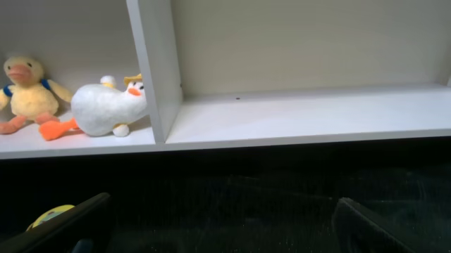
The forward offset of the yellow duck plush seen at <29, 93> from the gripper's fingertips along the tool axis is 282mm.
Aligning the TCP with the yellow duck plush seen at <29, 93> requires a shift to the left.
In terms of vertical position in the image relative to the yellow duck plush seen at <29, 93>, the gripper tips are further down.
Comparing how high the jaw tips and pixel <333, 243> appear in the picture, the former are higher.
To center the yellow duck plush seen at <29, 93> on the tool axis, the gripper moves 329mm to the left and 55mm down.
